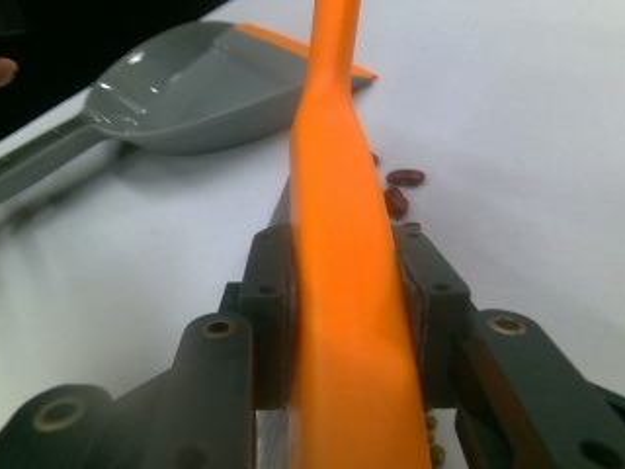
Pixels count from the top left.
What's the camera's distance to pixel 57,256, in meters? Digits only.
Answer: 0.23
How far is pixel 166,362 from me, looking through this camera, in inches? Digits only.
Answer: 6
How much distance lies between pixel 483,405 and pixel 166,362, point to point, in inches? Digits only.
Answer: 5
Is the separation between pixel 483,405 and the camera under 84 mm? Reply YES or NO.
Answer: YES
